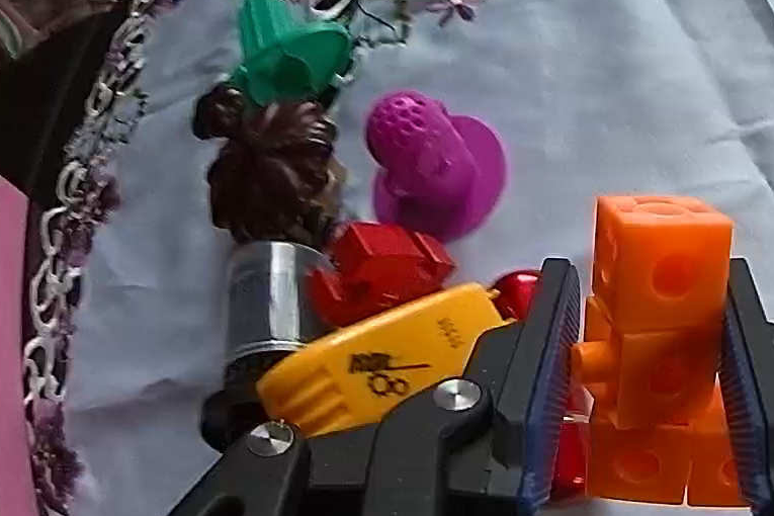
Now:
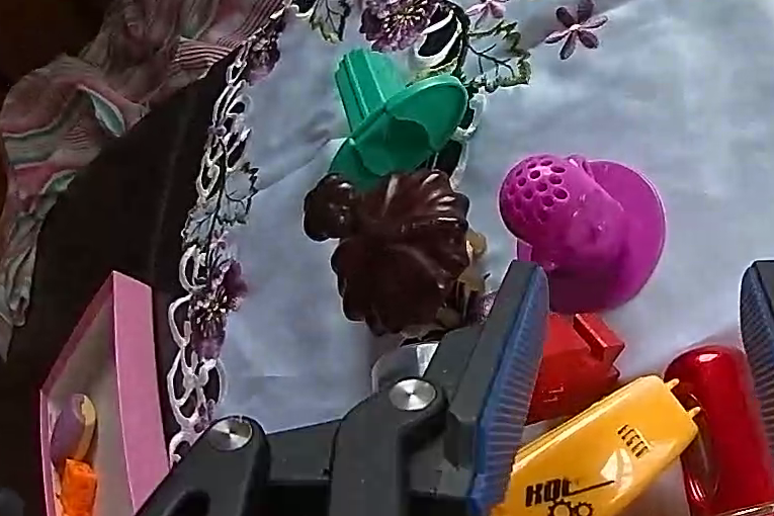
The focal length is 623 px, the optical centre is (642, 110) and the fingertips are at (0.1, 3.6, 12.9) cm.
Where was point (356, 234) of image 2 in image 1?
[236, 140]
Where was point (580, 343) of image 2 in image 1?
[415, 252]
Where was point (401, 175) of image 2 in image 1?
[281, 103]
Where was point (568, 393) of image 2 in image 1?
[400, 297]
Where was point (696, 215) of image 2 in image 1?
[536, 168]
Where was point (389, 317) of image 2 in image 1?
[251, 224]
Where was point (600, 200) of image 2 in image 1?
[452, 139]
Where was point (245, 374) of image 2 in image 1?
[107, 283]
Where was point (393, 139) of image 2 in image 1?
[279, 76]
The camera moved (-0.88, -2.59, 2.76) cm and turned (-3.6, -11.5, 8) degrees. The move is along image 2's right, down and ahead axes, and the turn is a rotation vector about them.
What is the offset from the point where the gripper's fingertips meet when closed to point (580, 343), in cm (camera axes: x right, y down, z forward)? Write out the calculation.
Same point in image 1: (415, 252)
Lens distortion: noticeable, but triangulation still works here
With the camera's turn undone = (415, 252) rotated by (3.6, 11.5, -8) degrees = (568, 226)
Shift in y = 226 − 343 = -117 px
Pixels from centre = 226 − 110 = 116 px
Depth = (focal length × move down − pixels from centre × move ahead) / shift = (623 × (-2.59) − 116 × 2.76) / (-117) = (-1613.57 − 320.16) / (-117) = -1933.73 / (-117) = 16.5 cm
Right of the camera ≈ -1.8 cm
Down from the camera ≈ 6.5 cm
Offset = (right, down, depth) − fingertips = (-1.8, 6.5, 16.5) − (0.1, 3.6, 12.9) = (-1.9, 2.9, 3.6) cm
Is that point where the fingertips would close? no
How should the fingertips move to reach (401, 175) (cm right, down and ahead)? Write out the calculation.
Same point in image 1: (281, 103)
Lens distortion: noticeable, but triangulation still works here
With the camera's turn undone = (281, 103) rotated by (3.6, 11.5, -8) degrees = (432, 104)
Shift in y = 104 − 175 = -71 px
Pixels from centre = 104 − 110 = -6 px
Depth = (focal length × move down − pixels from centre × move ahead) / shift = (623 × (-2.59) − (-6) × 2.76) / (-71) = (-1613.57 − (-16.56)) / (-71) = -1597.01 / (-71) = 22.5 cm
Right of the camera ≈ -9.2 cm
Down from the camera ≈ 2.5 cm
Offset = (right, down, depth) − fingertips = (-9.2, 2.5, 22.5) − (0.1, 3.6, 12.9) = (-9.3, -1.1, 9.6) cm
Is that point where the fingertips would close? no
